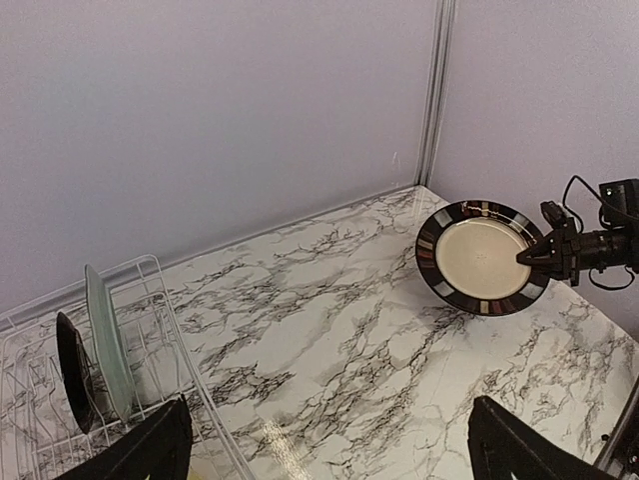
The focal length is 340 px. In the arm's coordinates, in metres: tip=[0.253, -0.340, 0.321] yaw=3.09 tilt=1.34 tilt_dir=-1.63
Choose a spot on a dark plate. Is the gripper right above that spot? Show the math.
Dark plate: at (72, 370)
Going straight down, the gripper lands: below the image
Offset right in the image ≈ -0.279 m
Offset up in the image ≈ 0.099 m
Image right, in the arm's axes = (cos(yaw), sin(yaw)) = (cos(3.09), sin(3.09)) = (-0.999, 0.052)
Image up, in the arm's axes = (-sin(yaw), cos(yaw)) = (-0.052, -0.999)
Move = offset right · image right + offset up · image up = -0.279 · (-0.999, 0.052) + 0.099 · (-0.052, -0.999) = (0.274, -0.113) m
Goal = tip + move = (0.253, -0.340) + (0.274, -0.113) = (0.527, -0.453) m
Distance to move = √(0.274² + (-0.113)²) = 0.296 m
Lined up (within 0.02 m)? 0.296 ≥ 0.02, so no
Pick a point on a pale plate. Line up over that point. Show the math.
Pale plate: at (105, 341)
Going straight down, the gripper lands: below the image
Offset right in the image ≈ -0.215 m
Offset up in the image ≈ 0.118 m
Image right, in the arm's axes = (cos(yaw), sin(yaw)) = (cos(3.09), sin(3.09)) = (-0.999, 0.052)
Image up, in the arm's axes = (-sin(yaw), cos(yaw)) = (-0.052, -0.999)
Move = offset right · image right + offset up · image up = -0.215 · (-0.999, 0.052) + 0.118 · (-0.052, -0.999) = (0.209, -0.129) m
Goal = tip + move = (0.253, -0.340) + (0.209, -0.129) = (0.462, -0.469) m
Distance to move = √(0.209² + (-0.129)²) = 0.246 m
Lined up to begin with (within 0.02 m)? 0.246 ≥ 0.02, so no
